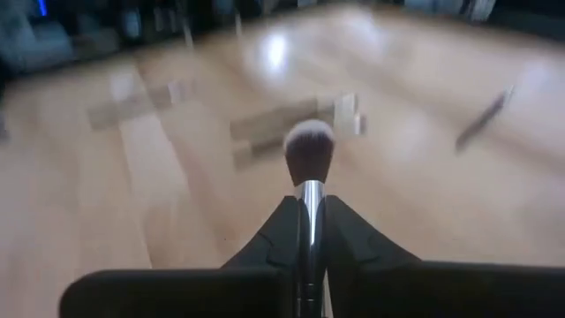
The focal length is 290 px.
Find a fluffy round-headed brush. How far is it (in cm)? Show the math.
Location: (309, 141)
Opposite edges: (285, 155), (333, 149)
Span in pixels = √((333 - 285)² + (155 - 149)²) = 48 px
Actual span ≈ 1.7 cm
Depth = focal length · actual span / span in pixels = 290 · 1.7 / 48 = 10.3 cm
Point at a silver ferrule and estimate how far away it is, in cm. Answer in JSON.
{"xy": [311, 194], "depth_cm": 9.6}
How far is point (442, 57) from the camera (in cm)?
41.2
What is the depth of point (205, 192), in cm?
25.3
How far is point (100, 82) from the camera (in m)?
0.478
